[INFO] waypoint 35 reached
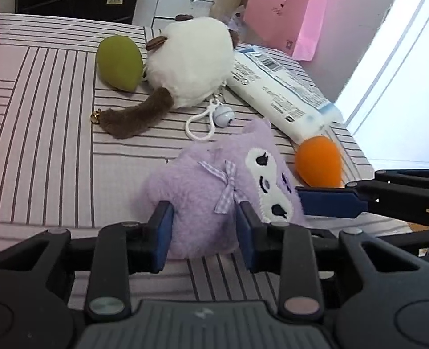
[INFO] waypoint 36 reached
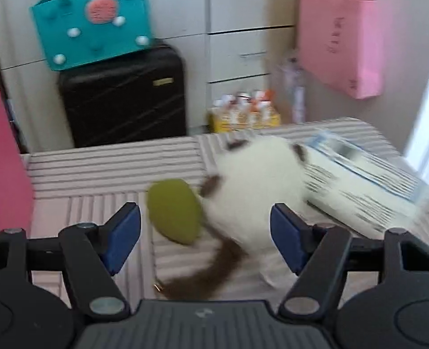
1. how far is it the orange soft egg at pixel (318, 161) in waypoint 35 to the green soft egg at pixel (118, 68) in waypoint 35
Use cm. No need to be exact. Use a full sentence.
A straight line from the orange soft egg at pixel (318, 161) in waypoint 35 to the green soft egg at pixel (118, 68) in waypoint 35 would be 18 centimeters long.
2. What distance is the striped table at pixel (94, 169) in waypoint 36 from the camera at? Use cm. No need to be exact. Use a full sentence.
The estimated depth of the striped table at pixel (94, 169) in waypoint 36 from the camera is 32 centimeters.
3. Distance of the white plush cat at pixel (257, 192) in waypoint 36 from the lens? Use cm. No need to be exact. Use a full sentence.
From where the picture was taken, the white plush cat at pixel (257, 192) in waypoint 36 is about 22 centimeters away.
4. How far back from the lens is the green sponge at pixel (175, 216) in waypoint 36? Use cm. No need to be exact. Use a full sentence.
The depth of the green sponge at pixel (175, 216) in waypoint 36 is 24 centimeters.
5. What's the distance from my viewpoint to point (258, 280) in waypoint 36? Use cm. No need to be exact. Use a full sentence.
The distance between the camera and point (258, 280) in waypoint 36 comes out to 23 centimeters.
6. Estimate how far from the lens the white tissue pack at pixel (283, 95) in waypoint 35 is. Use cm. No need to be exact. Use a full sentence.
Seen from the camera, the white tissue pack at pixel (283, 95) in waypoint 35 lies at a depth of 33 centimeters.
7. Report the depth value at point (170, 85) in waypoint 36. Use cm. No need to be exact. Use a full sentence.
Measured from the camera, point (170, 85) in waypoint 36 is 88 centimeters away.
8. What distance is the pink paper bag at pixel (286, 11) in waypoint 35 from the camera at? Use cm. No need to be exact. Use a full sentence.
From the lens, the pink paper bag at pixel (286, 11) in waypoint 35 is about 87 centimeters away.
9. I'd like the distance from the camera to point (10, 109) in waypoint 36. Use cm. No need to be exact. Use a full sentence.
As far as I can tell, point (10, 109) in waypoint 36 is 98 centimeters from the camera.
